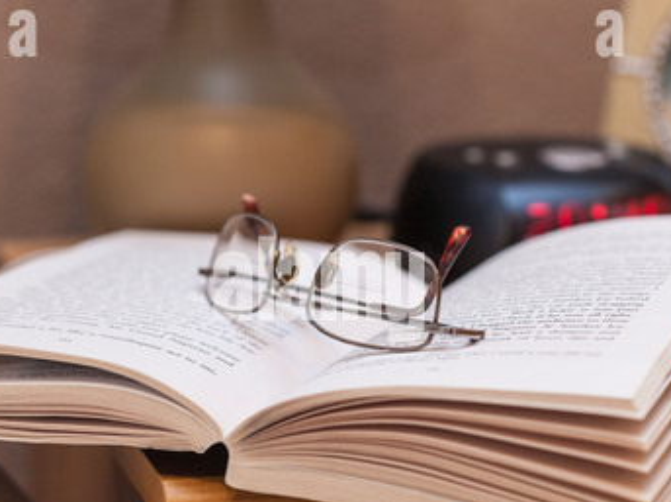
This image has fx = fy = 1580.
Prompt: Which object lies further away from the lens, the eyeglass frame @ [308, 303] or the red digital display? Tell me briefly.
Response: the red digital display

Prompt: Which object lies further away from the lens, the eyeglass temple arm @ [448, 258] or the black alarm clock? Tell me briefly.
Response: the black alarm clock

Prompt: Which object lies further away from the lens, the eyeglass lens @ [374, 295] or point [392, 14]? Tell me briefly.
Response: point [392, 14]

Prompt: Which object lies further away from the lens, point [625, 118] or point [343, 442]? Tell me briefly.
Response: point [625, 118]

Prompt: In this picture, how far from the camera is point [421, 125] in cm? Tell me briefly.
Response: About 119.7 cm from the camera.

Prompt: How far off is the eyeglass temple arm @ [448, 258] from the eyeglass frame @ [308, 303] in cm? Tell me briefly.
Response: Close to 6.7 cm.

